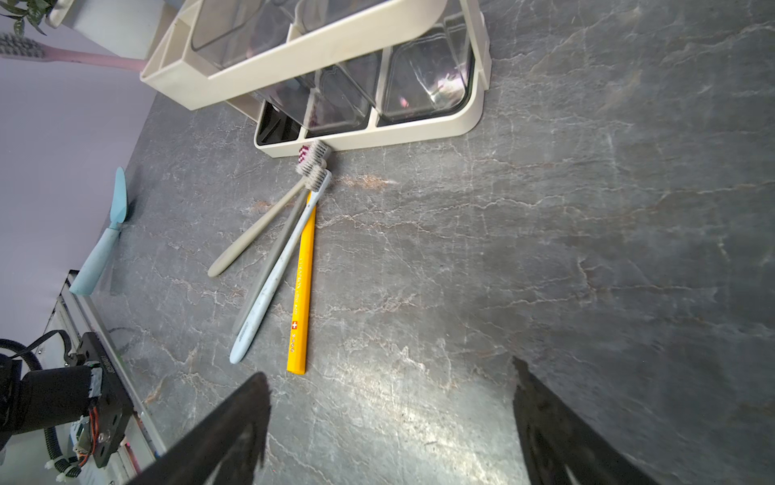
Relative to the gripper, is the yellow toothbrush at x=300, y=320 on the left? Yes
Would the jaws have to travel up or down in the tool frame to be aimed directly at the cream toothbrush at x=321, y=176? up
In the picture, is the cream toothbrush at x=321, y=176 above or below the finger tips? Above
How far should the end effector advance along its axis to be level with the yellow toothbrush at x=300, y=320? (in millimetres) 101
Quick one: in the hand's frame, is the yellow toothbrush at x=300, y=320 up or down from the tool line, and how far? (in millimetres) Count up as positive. -64
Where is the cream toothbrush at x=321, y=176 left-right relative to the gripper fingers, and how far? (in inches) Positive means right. -2.3
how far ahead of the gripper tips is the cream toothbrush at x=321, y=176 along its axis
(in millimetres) 158
